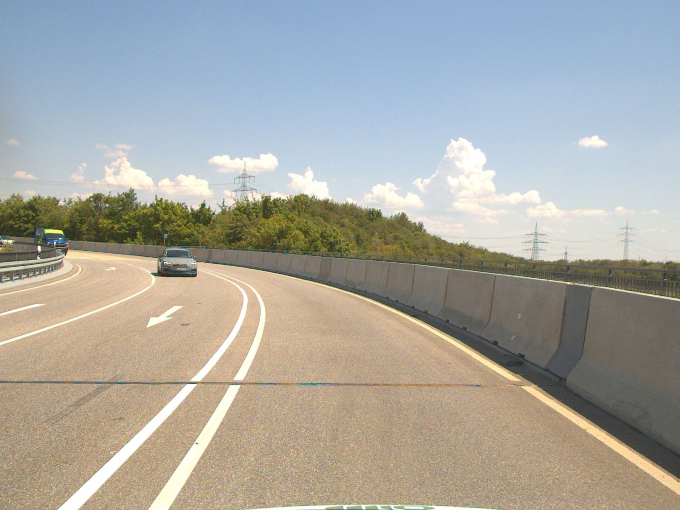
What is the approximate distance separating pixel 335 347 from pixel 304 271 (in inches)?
1080

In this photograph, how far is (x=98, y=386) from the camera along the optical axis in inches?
312

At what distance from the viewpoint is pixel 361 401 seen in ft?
24.0

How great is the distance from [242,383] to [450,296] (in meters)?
8.46

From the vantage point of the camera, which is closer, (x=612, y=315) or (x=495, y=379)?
(x=612, y=315)

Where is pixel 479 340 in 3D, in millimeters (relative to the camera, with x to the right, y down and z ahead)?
(2568, 1492, 12608)

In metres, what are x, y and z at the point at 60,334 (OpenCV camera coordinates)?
(-5.05, 1.37, 12.41)

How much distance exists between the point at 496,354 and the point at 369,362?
228cm

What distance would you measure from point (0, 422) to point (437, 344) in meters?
7.69

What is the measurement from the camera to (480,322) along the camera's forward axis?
13115 mm

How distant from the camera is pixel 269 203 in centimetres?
7429

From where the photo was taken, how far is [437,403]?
285 inches

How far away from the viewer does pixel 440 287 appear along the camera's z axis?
54.7ft

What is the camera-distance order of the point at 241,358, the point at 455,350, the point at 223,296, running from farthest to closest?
the point at 223,296 → the point at 455,350 → the point at 241,358

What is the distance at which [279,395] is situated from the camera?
7533 mm

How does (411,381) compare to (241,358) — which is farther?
(241,358)

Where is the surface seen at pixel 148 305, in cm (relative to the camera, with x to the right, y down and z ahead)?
(-519, 130, 1862)

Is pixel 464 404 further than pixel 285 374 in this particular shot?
No

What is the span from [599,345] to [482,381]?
1.45 meters

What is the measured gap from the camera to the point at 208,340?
11888 millimetres

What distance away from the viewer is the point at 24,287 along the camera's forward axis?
24.7 metres

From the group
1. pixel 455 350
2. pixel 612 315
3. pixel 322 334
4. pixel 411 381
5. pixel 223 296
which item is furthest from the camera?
pixel 223 296

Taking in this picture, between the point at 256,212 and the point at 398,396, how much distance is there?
67.8 metres
